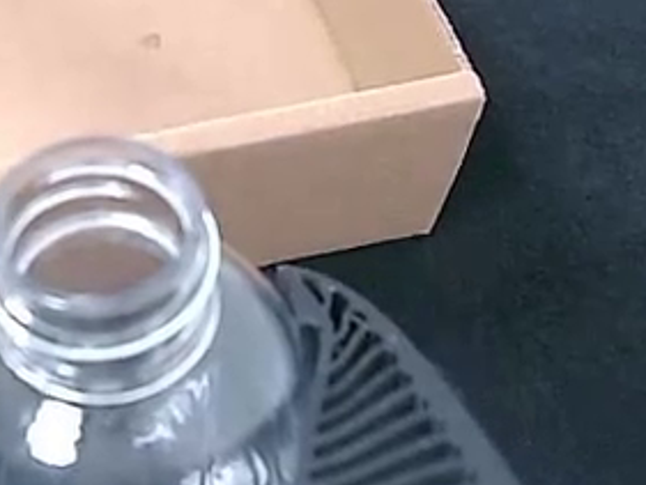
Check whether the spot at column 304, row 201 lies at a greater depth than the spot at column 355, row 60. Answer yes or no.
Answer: no
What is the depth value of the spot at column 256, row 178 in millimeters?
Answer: 203
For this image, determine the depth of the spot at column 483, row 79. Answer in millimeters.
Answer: 269
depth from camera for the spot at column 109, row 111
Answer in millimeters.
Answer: 250
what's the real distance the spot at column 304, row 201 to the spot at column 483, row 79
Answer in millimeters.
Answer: 76
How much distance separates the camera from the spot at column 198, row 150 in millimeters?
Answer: 189
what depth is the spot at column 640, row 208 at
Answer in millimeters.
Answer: 257
